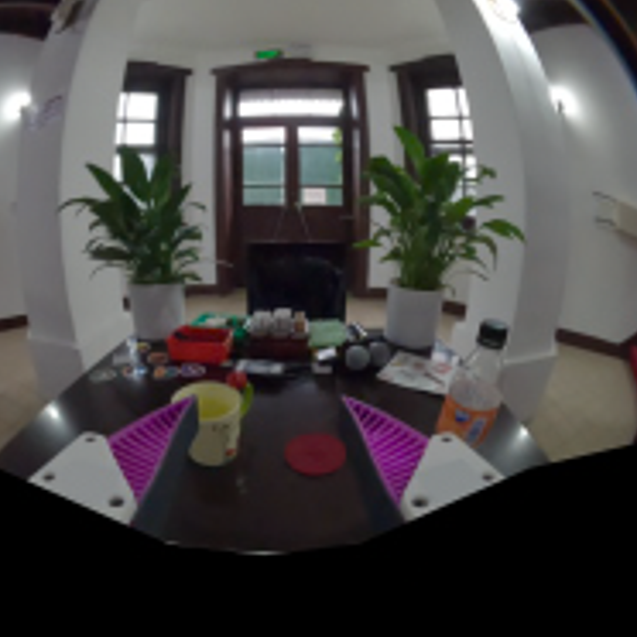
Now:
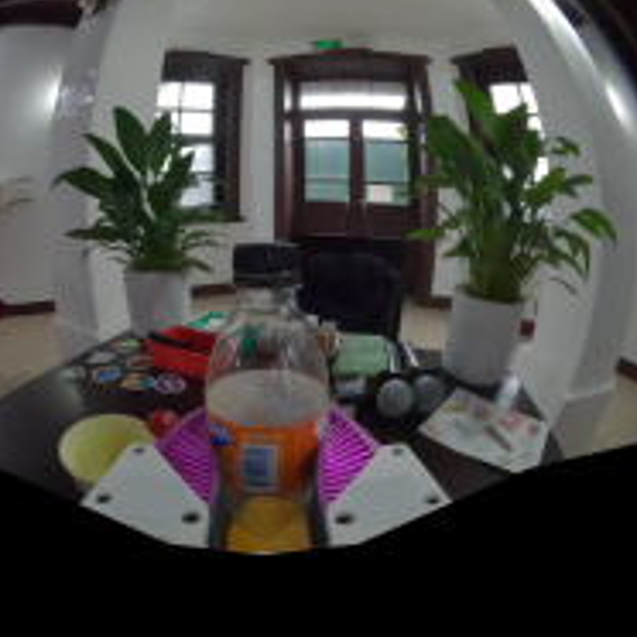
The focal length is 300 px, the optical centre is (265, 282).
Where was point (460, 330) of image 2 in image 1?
[396, 311]
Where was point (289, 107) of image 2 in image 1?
[229, 116]
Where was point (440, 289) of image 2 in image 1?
[375, 282]
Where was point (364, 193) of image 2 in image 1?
[299, 196]
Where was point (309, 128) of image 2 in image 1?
[247, 135]
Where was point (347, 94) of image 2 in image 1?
[285, 101]
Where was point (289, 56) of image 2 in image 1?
[231, 66]
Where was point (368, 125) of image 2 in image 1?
[303, 131]
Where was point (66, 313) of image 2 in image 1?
[40, 327]
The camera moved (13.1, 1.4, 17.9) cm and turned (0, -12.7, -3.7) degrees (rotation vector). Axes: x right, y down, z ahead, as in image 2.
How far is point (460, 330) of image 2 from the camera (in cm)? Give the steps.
Same point in image 1: (396, 311)
Lens distortion: too large to triangulate
Estimated depth ≈ 44.1 cm
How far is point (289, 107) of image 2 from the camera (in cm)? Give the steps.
Same point in image 1: (229, 116)
Lens distortion: too large to triangulate
Estimated depth ≈ 312.9 cm
